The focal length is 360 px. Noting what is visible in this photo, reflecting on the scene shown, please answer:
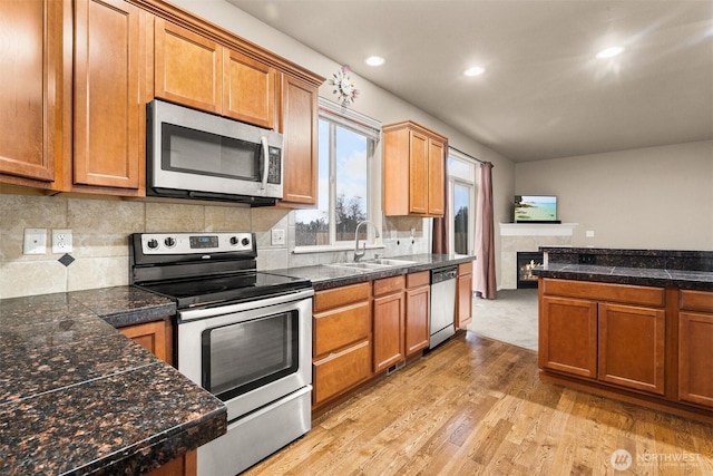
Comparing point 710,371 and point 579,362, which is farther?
point 579,362

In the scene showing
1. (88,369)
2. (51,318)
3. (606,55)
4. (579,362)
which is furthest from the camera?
(606,55)

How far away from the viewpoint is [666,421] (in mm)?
2266

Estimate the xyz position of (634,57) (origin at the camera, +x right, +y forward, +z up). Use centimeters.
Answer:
(241, 313, 156)

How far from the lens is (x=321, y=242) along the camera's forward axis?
3.17m

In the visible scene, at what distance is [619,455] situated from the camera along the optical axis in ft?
6.26

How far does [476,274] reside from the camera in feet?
20.5

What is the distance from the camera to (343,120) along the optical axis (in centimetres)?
333

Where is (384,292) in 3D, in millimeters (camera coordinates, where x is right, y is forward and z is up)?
(214, 2721, -410)

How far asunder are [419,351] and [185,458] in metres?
2.68

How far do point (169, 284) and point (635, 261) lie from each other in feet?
10.6

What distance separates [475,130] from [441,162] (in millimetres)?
1688

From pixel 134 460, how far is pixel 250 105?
1.97 m

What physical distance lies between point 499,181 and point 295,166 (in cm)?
566

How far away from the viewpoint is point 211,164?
75.2 inches

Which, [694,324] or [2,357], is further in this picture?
[694,324]

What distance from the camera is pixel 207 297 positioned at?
1.59 meters

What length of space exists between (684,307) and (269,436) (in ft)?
8.45

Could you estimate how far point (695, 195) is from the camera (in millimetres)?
6062

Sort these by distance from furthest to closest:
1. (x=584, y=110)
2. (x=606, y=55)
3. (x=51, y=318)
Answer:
(x=584, y=110)
(x=606, y=55)
(x=51, y=318)

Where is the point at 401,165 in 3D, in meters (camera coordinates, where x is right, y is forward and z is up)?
(0.45, 3.63, 0.73)

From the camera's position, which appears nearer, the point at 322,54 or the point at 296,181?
the point at 296,181

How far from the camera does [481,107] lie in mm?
4422
